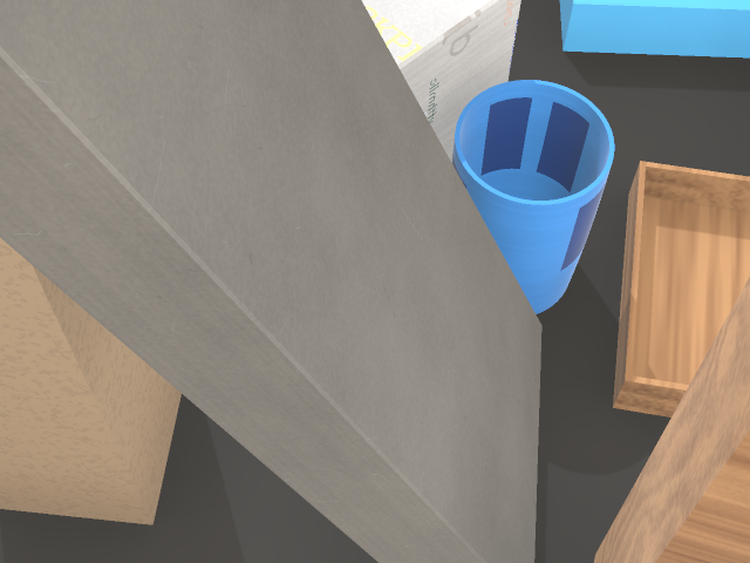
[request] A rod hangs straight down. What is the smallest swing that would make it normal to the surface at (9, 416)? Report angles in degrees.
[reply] About 90 deg.
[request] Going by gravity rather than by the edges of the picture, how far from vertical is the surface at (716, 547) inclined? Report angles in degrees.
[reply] About 0 deg.
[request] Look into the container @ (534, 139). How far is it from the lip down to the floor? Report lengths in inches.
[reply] About 2 inches.
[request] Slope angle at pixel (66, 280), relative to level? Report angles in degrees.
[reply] About 90 deg.
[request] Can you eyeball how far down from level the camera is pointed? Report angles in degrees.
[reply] About 58 deg.
